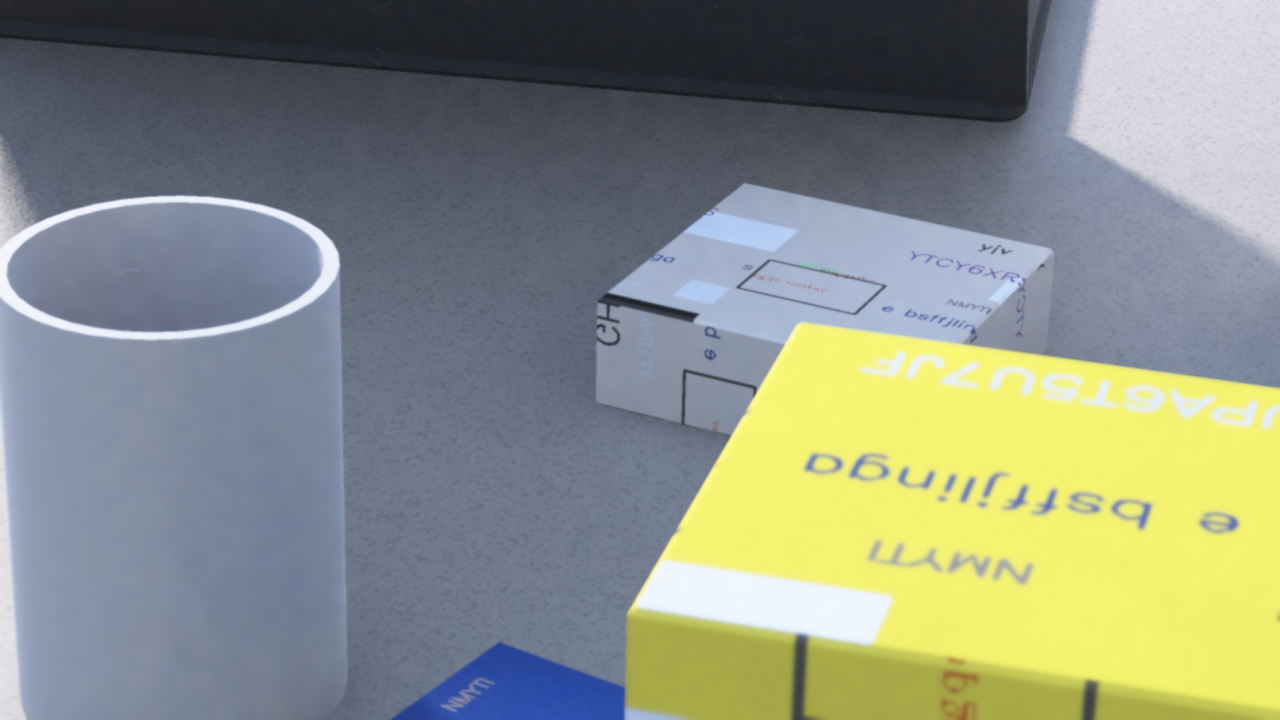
Query: I'd like the distance from the camera to the spot at x=47, y=563.
a. 47.0 cm
b. 70.4 cm
c. 105.3 cm
d. 157.6 cm
Result: b
Query: What distance is the box seen at x=789, y=273 from the camera at?
a. 297.6 cm
b. 160.6 cm
c. 86.7 cm
Result: c
Query: What is the depth separation between the spot at x=313, y=524 and the spot at x=796, y=61, the farther of the two?
a. 63.3 cm
b. 31.8 cm
Result: b
Query: Need depth of the mug seen at x=174, y=462 from the camera.
a. 136.4 cm
b. 68.5 cm
Result: b
Query: How far does the mug seen at x=174, y=462 sit from the box seen at x=789, y=273?
a. 37.4 cm
b. 22.5 cm
Result: b
Query: For this image, is the spot at x=992, y=285 less than 43 cm away from the camera?
a. No
b. Yes
Result: a
Query: Could you figure out which of the spot at x=742, y=41 and the spot at x=1182, y=718 is farther away?
a. the spot at x=742, y=41
b. the spot at x=1182, y=718
Result: a
